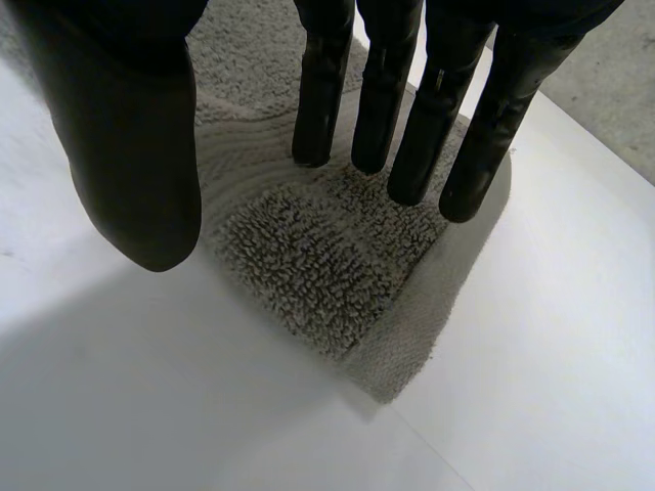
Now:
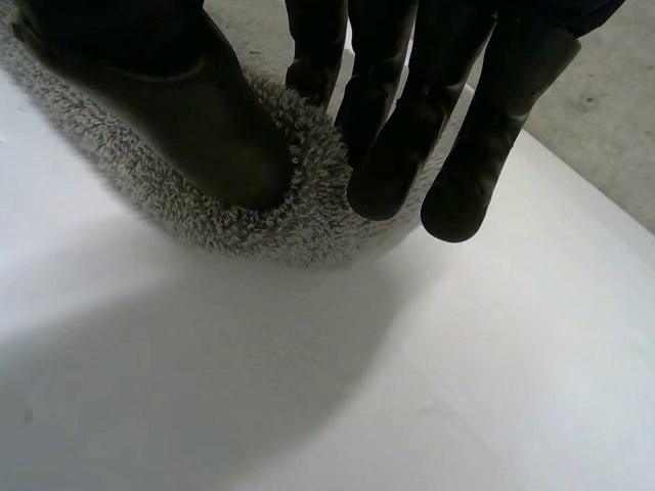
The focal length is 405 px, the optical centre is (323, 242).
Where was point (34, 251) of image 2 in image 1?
out of view
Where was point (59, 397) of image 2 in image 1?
out of view
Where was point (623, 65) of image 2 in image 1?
out of view
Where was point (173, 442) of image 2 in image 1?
out of view
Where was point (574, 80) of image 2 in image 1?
out of view
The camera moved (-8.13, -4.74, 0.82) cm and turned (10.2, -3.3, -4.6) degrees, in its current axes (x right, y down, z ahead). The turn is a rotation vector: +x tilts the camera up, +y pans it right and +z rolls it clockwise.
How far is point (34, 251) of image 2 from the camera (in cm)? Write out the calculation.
Same point in image 1: out of view, so can't triangulate
Estimated depth ≈ 10.4 cm
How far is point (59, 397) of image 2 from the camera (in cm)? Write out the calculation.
Same point in image 1: out of view, so can't triangulate
Estimated depth ≈ 8.8 cm
